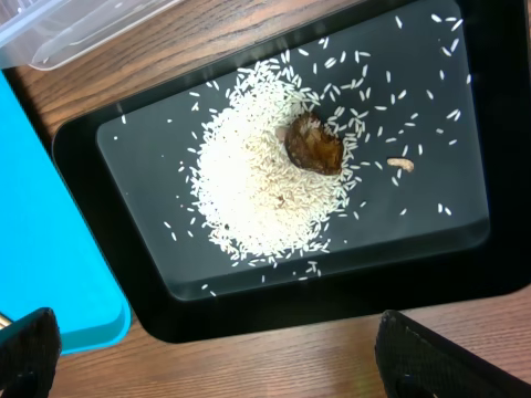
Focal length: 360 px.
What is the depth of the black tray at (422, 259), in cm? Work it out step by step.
True span ≈ 19.3 cm
Edges: (282, 36), (325, 320)
Apparent span = sqrt((325 - 282)^2 + (320 - 36)^2) = 287 px
Distance from the camera = focal length * true span / apparent span = 360 * 19.3 / 287 = 24.2 cm
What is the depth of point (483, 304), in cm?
26.3
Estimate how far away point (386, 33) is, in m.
0.208
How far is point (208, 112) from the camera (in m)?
0.247
